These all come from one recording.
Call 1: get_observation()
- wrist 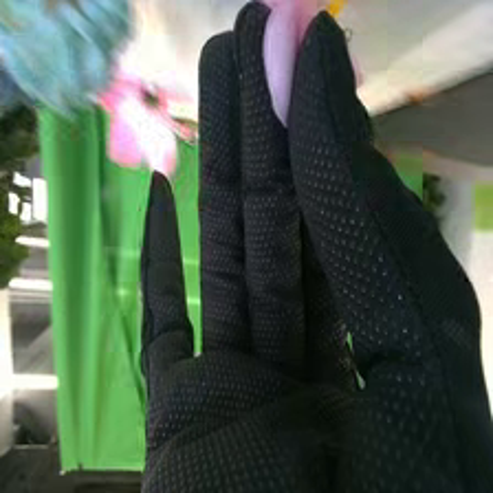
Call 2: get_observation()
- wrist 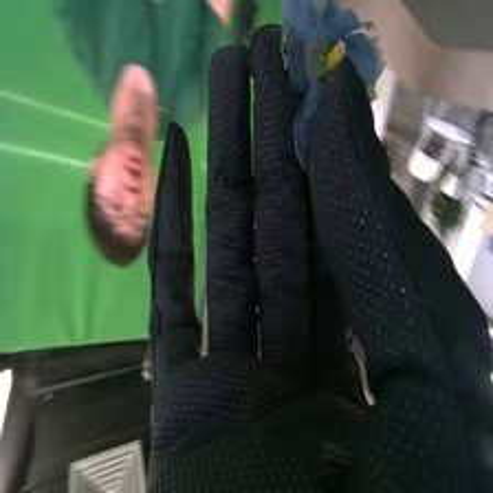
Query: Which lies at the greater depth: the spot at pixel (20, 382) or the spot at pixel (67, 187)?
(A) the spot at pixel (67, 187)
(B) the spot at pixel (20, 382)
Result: B
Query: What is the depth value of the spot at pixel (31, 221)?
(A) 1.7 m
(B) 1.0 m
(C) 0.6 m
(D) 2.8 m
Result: B
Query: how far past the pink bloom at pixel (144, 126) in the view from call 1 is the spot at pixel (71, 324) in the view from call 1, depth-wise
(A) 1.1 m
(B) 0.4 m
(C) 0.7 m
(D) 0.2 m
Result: A
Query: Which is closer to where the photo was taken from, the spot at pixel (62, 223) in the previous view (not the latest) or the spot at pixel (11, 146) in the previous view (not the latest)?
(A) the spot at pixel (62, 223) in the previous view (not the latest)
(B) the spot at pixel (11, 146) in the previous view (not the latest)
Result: A
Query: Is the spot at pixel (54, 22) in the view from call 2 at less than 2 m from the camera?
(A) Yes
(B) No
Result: A
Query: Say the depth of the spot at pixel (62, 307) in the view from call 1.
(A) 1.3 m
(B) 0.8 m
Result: A
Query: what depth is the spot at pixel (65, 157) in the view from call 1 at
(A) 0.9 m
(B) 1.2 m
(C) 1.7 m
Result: B
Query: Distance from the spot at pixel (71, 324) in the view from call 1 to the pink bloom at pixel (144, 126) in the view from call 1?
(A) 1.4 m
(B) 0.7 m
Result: A
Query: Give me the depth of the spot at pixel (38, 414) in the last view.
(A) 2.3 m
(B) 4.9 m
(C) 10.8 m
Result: A
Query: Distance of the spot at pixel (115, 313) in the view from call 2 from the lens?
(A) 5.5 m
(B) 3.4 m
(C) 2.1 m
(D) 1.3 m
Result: D
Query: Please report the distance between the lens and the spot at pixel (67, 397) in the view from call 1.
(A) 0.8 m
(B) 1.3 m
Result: B
